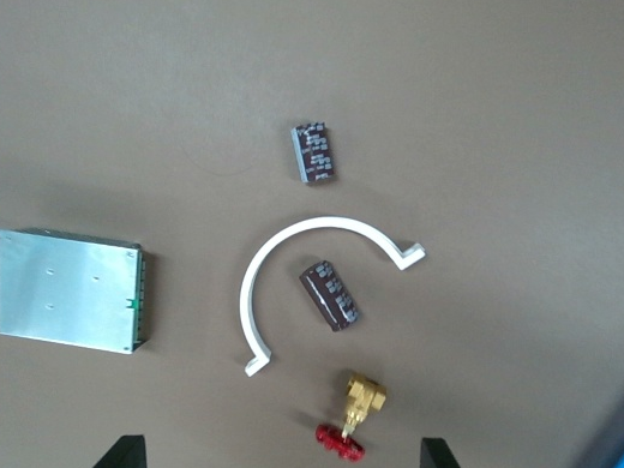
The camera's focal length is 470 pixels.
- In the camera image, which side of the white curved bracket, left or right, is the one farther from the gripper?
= right
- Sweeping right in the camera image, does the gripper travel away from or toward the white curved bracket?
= toward
